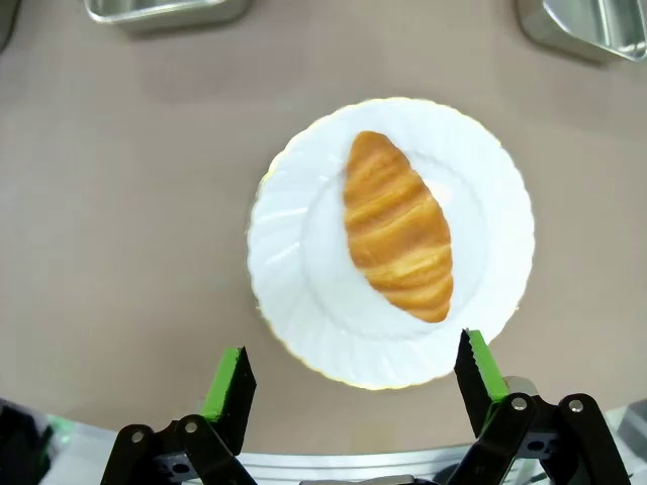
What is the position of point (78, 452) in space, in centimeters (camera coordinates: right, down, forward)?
(-32.3, 26.9, 35.2)

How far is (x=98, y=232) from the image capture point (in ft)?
0.883

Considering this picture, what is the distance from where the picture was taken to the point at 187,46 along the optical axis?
0.794ft

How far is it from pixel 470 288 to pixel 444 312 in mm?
33

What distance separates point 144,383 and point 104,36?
1.028ft

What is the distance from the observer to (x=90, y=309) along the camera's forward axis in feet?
0.929

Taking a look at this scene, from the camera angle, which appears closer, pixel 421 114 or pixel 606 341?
pixel 421 114

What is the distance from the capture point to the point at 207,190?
26.6cm

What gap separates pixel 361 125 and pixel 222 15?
0.133 metres

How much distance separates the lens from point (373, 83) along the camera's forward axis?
25.3 cm

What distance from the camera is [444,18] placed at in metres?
0.242

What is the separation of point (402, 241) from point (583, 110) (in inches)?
8.86

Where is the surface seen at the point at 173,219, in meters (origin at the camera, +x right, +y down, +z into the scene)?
(-0.117, -0.022, 0.269)

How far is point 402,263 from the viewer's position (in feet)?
0.761

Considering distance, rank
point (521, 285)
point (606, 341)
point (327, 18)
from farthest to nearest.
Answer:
1. point (606, 341)
2. point (521, 285)
3. point (327, 18)

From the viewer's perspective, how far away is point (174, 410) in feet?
1.006

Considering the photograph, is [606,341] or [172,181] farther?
[606,341]
